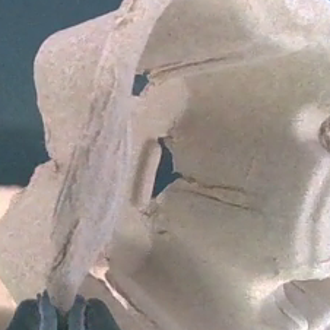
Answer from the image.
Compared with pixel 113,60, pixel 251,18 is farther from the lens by 1.1 inches.
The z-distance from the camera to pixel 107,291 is 5.6 inches.
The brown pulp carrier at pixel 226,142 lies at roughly 6.0 inches from the camera.
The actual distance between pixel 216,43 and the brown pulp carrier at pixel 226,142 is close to 1.2 inches.
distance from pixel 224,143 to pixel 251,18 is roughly 1.7 inches
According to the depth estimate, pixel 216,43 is 5.1 inches from the camera.
